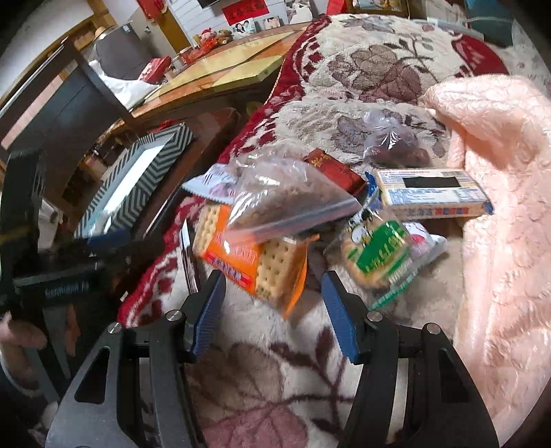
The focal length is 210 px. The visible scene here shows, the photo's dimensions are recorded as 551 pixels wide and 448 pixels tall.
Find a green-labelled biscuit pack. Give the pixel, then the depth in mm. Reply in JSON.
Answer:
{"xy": [378, 255], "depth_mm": 120}

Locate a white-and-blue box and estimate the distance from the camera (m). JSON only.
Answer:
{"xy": [430, 196], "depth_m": 0.137}

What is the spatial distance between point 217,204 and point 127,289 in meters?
0.208

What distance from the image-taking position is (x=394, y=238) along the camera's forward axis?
0.113m

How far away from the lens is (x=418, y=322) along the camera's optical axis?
12.5 cm

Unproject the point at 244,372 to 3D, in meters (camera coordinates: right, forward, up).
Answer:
(-0.024, 0.144, -0.122)

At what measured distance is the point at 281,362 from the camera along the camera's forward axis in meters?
0.142

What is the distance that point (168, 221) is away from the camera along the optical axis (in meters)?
0.284

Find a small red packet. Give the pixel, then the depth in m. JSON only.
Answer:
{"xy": [334, 169], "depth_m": 0.186}

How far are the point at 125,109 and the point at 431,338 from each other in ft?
2.437

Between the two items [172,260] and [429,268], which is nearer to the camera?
[429,268]

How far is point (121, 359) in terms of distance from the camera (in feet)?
0.148

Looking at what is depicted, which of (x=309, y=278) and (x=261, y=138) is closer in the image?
(x=309, y=278)

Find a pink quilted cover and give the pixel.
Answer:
(499, 207)

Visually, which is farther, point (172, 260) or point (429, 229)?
point (172, 260)

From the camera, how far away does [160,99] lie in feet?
2.486

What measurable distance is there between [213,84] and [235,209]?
22.05 inches

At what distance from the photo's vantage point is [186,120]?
0.440 m

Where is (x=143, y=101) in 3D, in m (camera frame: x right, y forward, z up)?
(-0.805, 0.974, 0.773)

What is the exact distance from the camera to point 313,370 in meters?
0.132

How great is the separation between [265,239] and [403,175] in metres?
0.139
